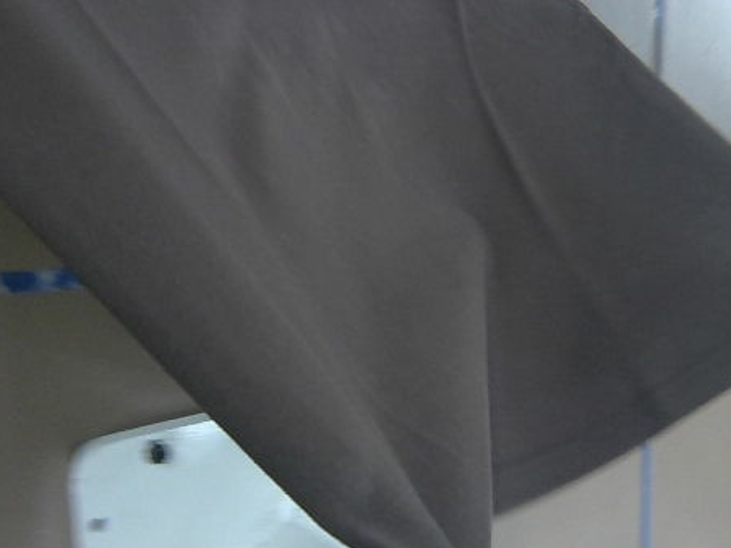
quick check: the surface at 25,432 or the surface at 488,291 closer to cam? the surface at 25,432
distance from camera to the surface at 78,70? about 301 mm
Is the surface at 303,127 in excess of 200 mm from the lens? yes
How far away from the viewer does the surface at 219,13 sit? about 375 mm
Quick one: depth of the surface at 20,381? about 369 mm
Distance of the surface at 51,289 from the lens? about 369 mm
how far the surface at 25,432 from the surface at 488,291 about 249 mm
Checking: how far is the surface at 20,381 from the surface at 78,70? about 155 mm
